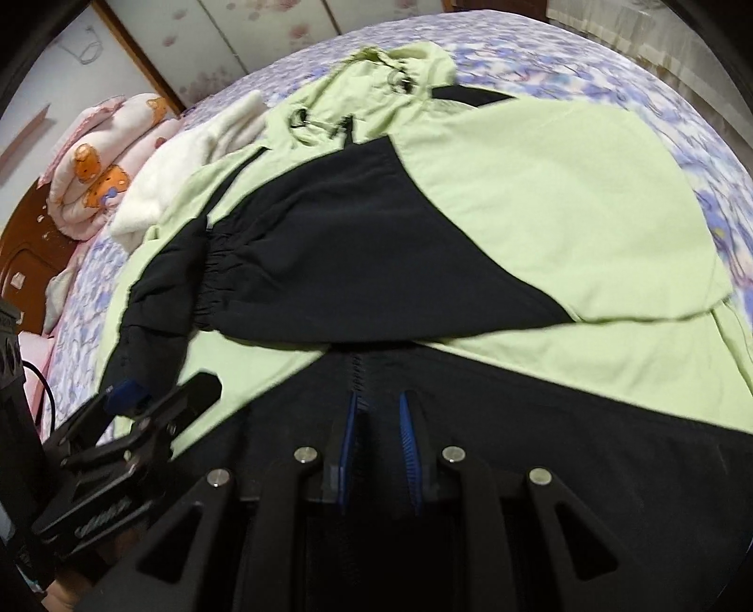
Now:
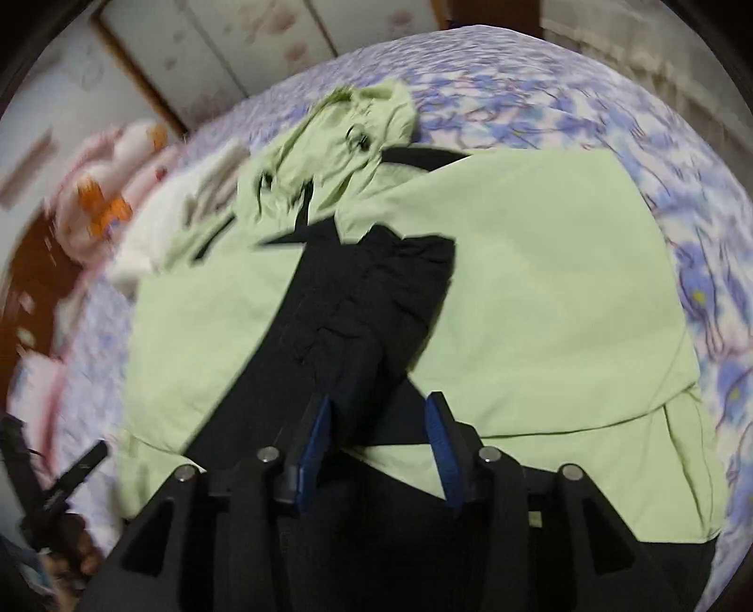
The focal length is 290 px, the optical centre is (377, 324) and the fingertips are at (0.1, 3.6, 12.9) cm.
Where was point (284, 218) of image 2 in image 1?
[326, 144]
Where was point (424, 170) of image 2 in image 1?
[474, 107]
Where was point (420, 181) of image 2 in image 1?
[473, 113]
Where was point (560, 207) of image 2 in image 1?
[603, 144]
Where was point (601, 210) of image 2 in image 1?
[636, 152]
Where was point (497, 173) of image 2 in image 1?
[544, 113]
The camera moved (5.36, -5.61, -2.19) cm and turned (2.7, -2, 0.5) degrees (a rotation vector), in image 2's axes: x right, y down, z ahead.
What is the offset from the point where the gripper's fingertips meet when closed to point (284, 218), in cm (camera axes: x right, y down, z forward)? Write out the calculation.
In image 1: (326, 144)
Lens distortion: too large to triangulate
Depth by eye ~ 27.8 cm
Right of the camera ~ -9.8 cm
Down from the camera ~ -11.1 cm
Offset = (right, down, depth) - fingertips = (-9.8, -11.1, 27.8) - (0.1, 3.6, 12.9) = (-9.9, -14.7, 14.9) cm
If I closed now, would that point be between the fingertips? no
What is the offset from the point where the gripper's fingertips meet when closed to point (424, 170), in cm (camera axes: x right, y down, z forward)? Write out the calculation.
In image 1: (474, 107)
Lens distortion: too large to triangulate
Depth by eye ~ 22.3 cm
Right of the camera ~ 4.1 cm
Down from the camera ~ -13.3 cm
Offset = (right, down, depth) - fingertips = (4.1, -13.3, 22.3) - (0.1, 3.6, 12.9) = (4.0, -16.9, 9.4) cm
If I closed now, would that point be between the fingertips? no
